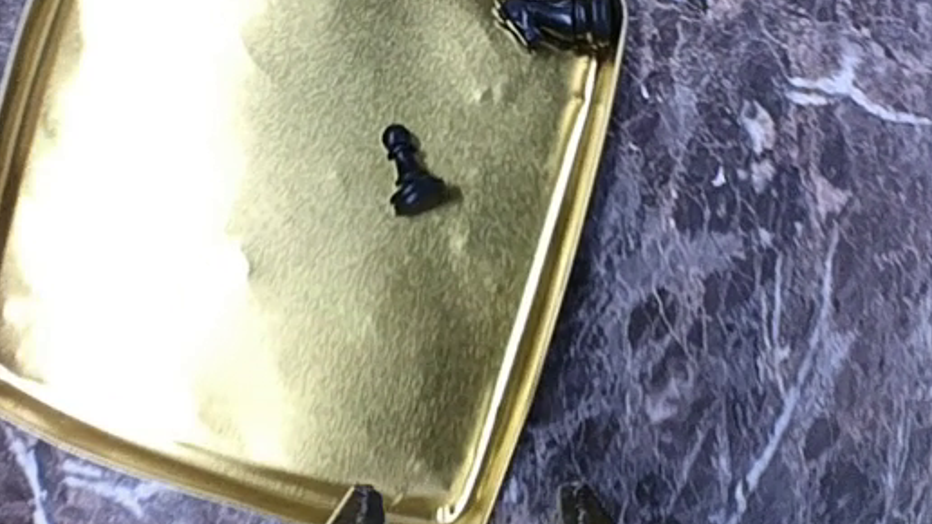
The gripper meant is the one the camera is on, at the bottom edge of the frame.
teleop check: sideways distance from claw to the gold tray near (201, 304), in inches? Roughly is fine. left: 3 in
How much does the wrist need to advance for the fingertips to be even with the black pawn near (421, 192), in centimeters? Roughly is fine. ~8 cm
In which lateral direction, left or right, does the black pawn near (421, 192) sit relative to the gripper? left
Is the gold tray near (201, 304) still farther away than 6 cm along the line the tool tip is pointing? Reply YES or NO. YES
